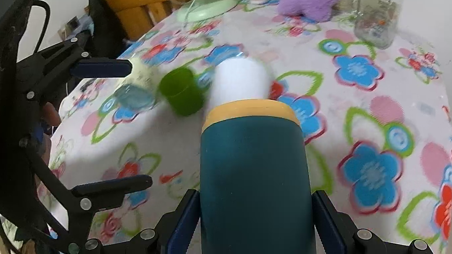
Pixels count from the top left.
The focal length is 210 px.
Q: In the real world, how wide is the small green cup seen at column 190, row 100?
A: Around 4.2 centimetres.
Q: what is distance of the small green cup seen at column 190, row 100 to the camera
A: Around 24.7 centimetres.
